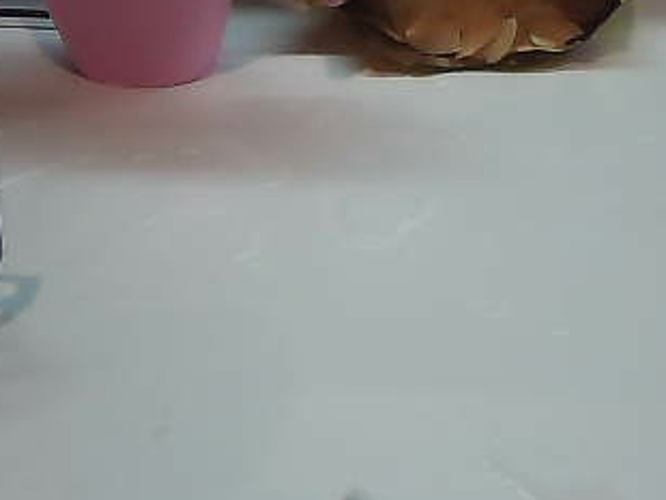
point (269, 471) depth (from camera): 30.8 centimetres.
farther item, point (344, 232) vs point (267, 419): Point (344, 232).
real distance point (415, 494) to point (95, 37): 34.6 centimetres.
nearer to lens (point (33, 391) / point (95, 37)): Point (33, 391).
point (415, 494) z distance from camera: 29.8 centimetres.
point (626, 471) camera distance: 30.2 centimetres.
